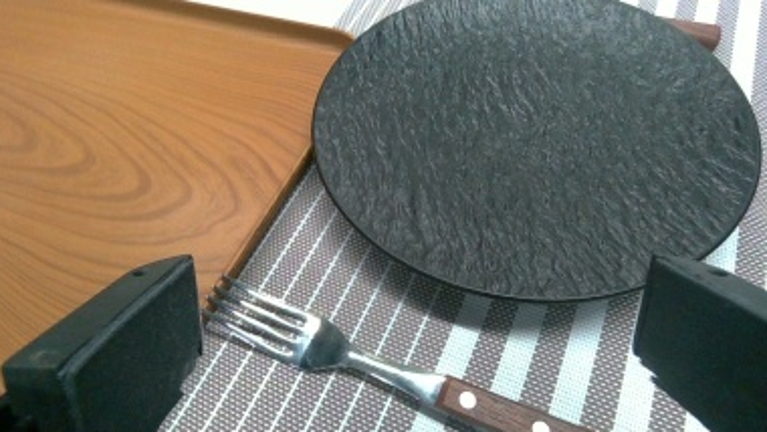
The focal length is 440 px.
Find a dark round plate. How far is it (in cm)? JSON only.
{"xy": [537, 144], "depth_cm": 21.9}
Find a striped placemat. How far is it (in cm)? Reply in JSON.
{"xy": [269, 422], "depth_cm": 17.6}
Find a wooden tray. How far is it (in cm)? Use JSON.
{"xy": [130, 103], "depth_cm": 27.9}
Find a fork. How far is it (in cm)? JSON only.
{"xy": [293, 336], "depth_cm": 19.2}
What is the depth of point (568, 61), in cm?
24.3
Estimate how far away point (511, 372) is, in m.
0.177
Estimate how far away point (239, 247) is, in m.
0.217
